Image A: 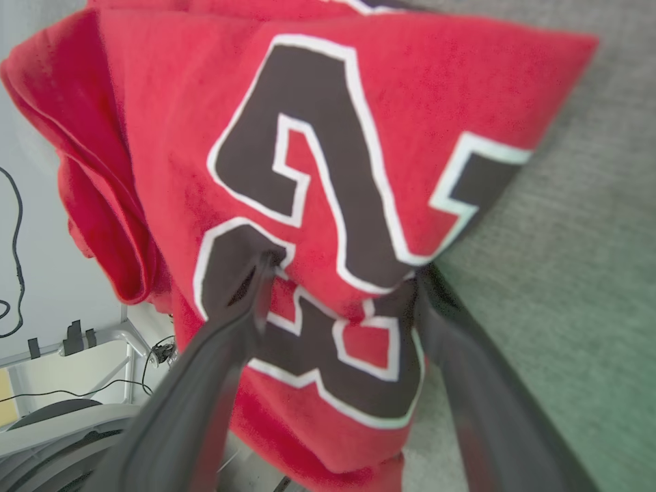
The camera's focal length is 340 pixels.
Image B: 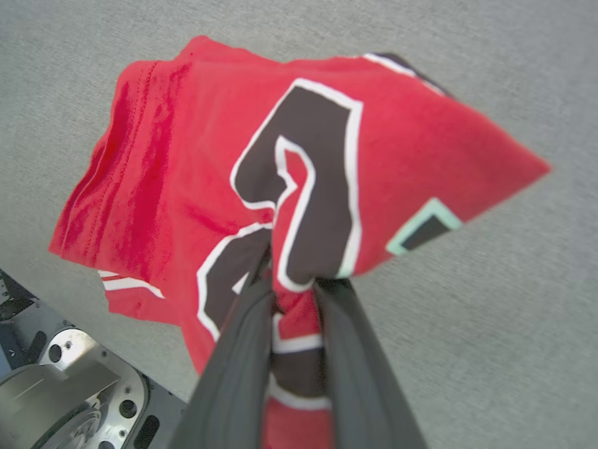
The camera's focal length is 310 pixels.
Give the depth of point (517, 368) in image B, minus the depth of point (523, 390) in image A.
12.3 cm
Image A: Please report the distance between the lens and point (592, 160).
around 6.3 cm
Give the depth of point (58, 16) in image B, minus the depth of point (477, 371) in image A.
16.0 cm
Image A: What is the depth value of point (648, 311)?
around 6.3 cm
